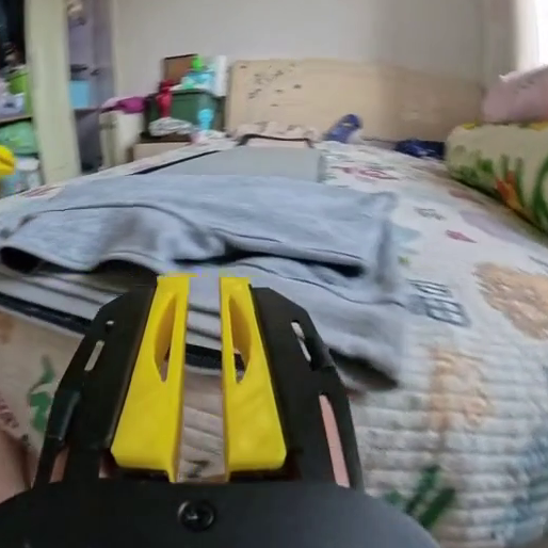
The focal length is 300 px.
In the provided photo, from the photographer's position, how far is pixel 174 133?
3.012 metres

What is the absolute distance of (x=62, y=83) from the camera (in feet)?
9.634

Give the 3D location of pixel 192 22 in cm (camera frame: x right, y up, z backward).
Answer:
(-86.0, 331.3, -302.8)

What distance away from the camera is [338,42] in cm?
287.3

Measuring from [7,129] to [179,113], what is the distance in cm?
227.3

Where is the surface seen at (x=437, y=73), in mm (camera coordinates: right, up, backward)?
(1985, 2221, -2774)

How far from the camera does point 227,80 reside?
3317 mm

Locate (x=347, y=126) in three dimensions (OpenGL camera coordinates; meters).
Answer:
(0.872, 1.620, -3.128)

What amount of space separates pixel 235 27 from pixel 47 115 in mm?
2731

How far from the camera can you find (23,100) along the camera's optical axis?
8.275ft

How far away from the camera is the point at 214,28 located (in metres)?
3.030

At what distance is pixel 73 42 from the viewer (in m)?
3.004

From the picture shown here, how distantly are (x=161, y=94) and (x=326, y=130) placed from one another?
6.538ft

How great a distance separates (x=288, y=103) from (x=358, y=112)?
0.818 m

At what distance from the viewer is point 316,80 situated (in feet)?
10.187

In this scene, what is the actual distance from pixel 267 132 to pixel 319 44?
1.362 m

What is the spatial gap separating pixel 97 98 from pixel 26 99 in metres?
1.307

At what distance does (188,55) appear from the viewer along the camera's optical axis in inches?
128.05
